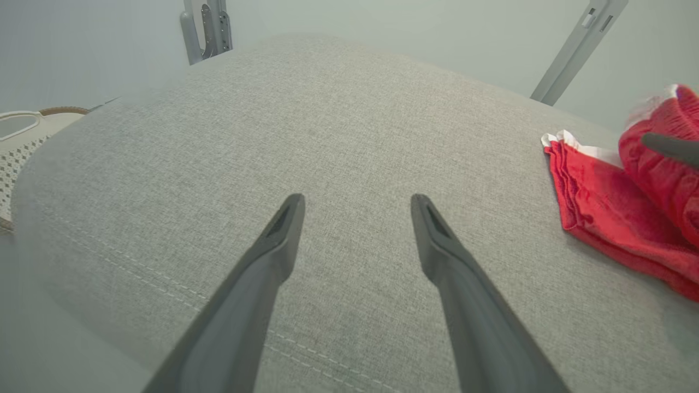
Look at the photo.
What's the camera depth reading for the garment @ <600, 219>?

Somewhere near 193 mm.

Give the depth of the surface at <161, 112> relative to the camera.

Looks like 235 mm.

How much distance separates the camera from the surface at <202, 291>?

It's 155 mm away.

Any idea how far the surface at <202, 291> is from the garment @ <600, 219>?

280 mm or so.

Give the depth of the surface at <92, 150> relative to the camera.

Roughly 199 mm from the viewpoint.

From the camera, how far is the surface at <549, 263>?

It's roughly 188 mm from the lens.

